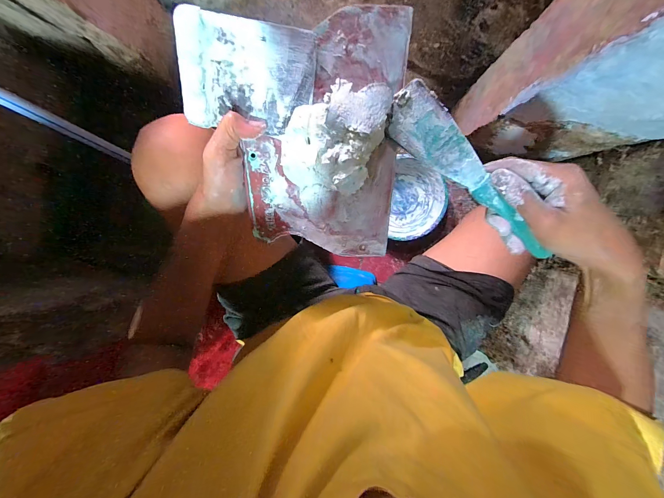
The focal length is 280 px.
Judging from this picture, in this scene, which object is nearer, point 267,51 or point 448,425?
point 267,51

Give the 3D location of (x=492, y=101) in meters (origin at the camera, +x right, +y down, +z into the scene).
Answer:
(0.277, -0.254, 0.489)

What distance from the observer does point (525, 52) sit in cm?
40.0

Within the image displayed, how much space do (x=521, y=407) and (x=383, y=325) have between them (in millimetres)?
182

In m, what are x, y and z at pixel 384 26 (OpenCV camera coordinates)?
(0.039, -0.168, 0.214)

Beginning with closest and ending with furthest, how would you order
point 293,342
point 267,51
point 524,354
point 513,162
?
1. point 267,51
2. point 513,162
3. point 293,342
4. point 524,354

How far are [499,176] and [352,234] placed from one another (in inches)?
5.68

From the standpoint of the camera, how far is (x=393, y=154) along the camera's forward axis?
10.34 inches

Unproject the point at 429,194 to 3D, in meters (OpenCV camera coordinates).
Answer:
(0.250, -0.140, 0.727)

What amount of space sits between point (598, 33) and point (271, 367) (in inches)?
18.20

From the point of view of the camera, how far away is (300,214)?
29.0 cm

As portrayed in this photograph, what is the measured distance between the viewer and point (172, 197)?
0.300 metres

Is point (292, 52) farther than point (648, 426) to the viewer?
No

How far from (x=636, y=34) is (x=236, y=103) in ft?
1.109

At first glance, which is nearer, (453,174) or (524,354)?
(453,174)

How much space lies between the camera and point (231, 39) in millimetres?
213

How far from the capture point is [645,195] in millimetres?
385

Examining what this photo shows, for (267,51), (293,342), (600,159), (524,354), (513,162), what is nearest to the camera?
(267,51)

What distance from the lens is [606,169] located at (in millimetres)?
448

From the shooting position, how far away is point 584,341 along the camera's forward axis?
0.925ft

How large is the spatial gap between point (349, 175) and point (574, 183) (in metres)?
0.176

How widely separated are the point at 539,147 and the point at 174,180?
58.8 cm

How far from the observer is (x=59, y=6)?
402 mm
